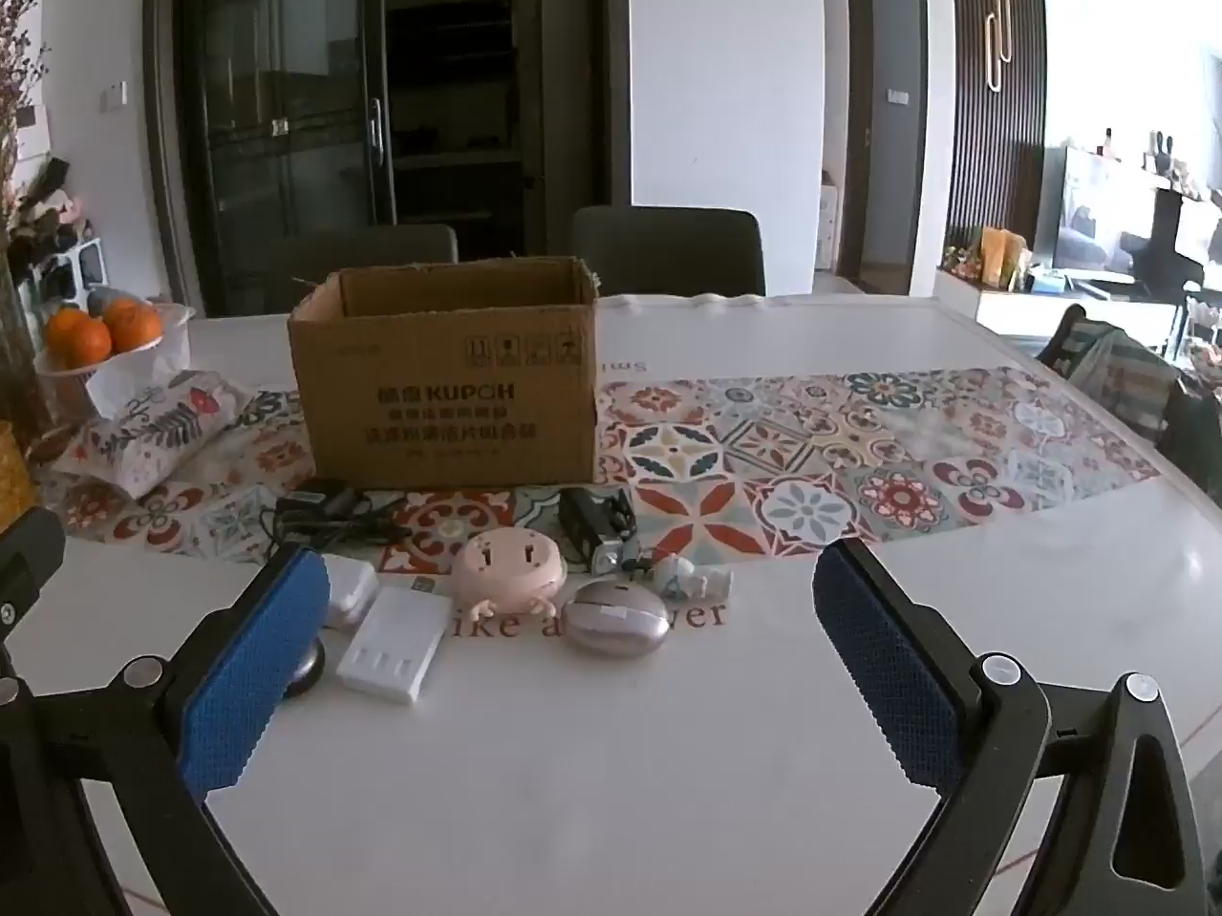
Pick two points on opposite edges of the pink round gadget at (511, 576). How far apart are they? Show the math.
Physical size ≈ 7.2 cm
Opposite edges: (450, 587), (566, 567)
Size in pixels = √((566 - 450)² + (587 - 567)²) = 118 px
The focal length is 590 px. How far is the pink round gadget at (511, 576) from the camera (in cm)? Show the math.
Depth = focal length × physical size / size in pixels = 590 × 7.2 / 118 = 36.0 cm
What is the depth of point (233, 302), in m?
1.863
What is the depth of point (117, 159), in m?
1.491
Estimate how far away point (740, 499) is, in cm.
44.7
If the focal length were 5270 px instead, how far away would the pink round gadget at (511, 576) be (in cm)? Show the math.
Depth = focal length × physical size / size in pixels = 5270 × 7.2 / 118 = 321.6 cm
